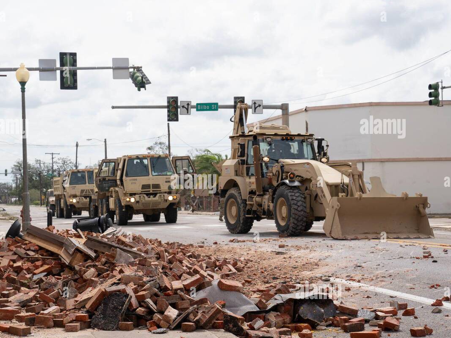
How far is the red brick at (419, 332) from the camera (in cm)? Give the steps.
Edge pixels: (409, 331), (426, 331)
Actual size ≈ 14.0 cm
Apparent size = 426 − 409 = 17 px
Focal length ≈ 650 px
Depth = focal length × actual size ÷ apparent size = 650 × 14.0 ÷ 17 = 535.3 cm
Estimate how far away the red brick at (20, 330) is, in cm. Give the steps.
Edge pixels: (8, 329), (31, 331)
Actual size ≈ 20.3 cm
Apparent size = √((31 − 8)² + (331 − 329)²) = 23 px
Depth = focal length × actual size ÷ apparent size = 650 × 20.3 ÷ 23 = 573.7 cm
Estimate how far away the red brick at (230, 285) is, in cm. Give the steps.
Edge pixels: (217, 283), (243, 287)
Actual size ≈ 27.5 cm
Apparent size = √((243 − 217)² + (287 − 283)²) = 26 px
Depth = focal length × actual size ÷ apparent size = 650 × 27.5 ÷ 26 = 687.5 cm
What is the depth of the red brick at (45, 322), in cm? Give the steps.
Edge pixels: (35, 321), (53, 321)
Actual size ≈ 17.3 cm
Apparent size = 53 − 35 = 18 px
Depth = focal length × actual size ÷ apparent size = 650 × 17.3 ÷ 18 = 624.7 cm
